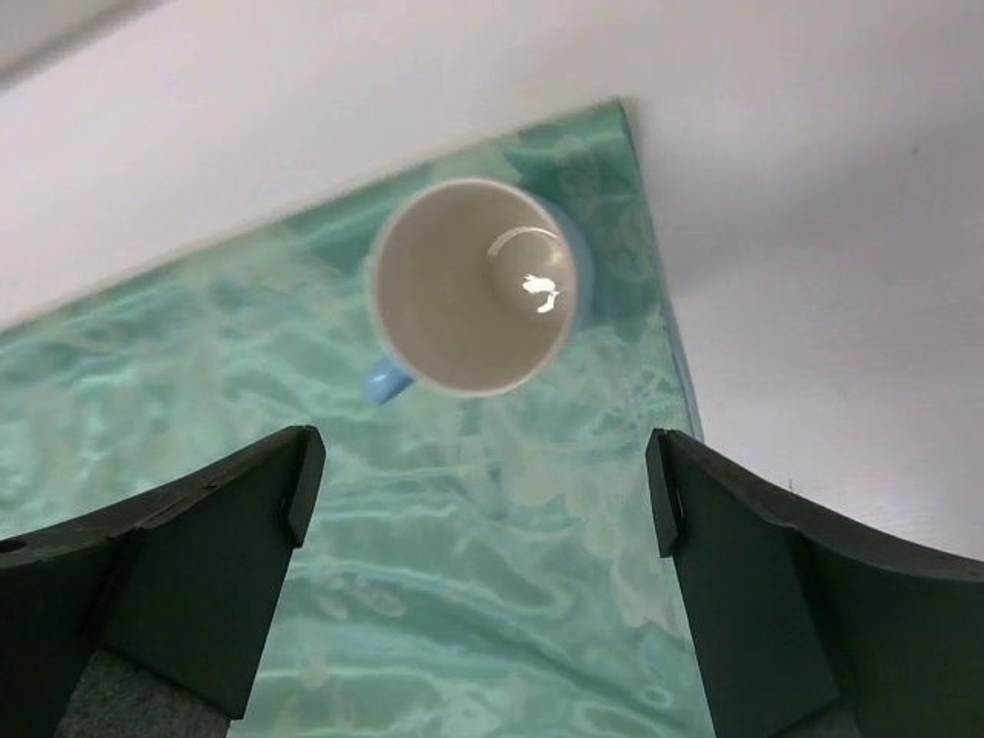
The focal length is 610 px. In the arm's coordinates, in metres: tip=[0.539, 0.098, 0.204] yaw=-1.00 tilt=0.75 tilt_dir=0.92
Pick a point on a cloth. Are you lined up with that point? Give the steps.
Cloth: pixel (480, 588)
Where the gripper would land if lowered vertically: (600, 346)
Offset right in the image ≈ -0.067 m
Offset up in the image ≈ -0.149 m
Image right, in the arm's axes = (cos(yaw), sin(yaw)) = (cos(-1.00), sin(-1.00)) = (0.540, -0.841)
Image up, in the arm's axes = (-sin(yaw), cos(yaw)) = (0.841, 0.540)
Move = offset right * image right + offset up * image up = -0.067 * (0.540, -0.841) + (-0.149) * (0.841, 0.540) = (-0.161, -0.024) m
New position = tip + move = (0.539, 0.098) + (-0.161, -0.024) = (0.378, 0.074) m
Length of the move = sqrt((-0.161)^2 + (-0.024)^2) = 0.163 m
Lined up (within 0.02 m)? 0.163 >= 0.02, so no
